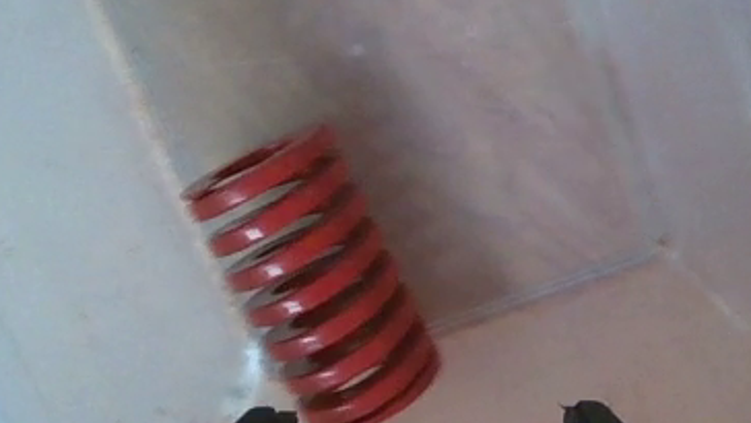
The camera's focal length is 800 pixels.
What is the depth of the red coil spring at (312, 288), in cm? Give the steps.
Actual size ≈ 2.8 cm
Endpoints: (250, 319), (387, 252)
Size in the image = √((387 - 250)² + (319 - 252)²) = 153 px
Depth = focal length × actual size / size in the image = 800 × 2.8 / 153 = 14.6 cm
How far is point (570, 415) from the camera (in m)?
0.093
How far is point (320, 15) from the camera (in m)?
0.159
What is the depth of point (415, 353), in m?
0.149
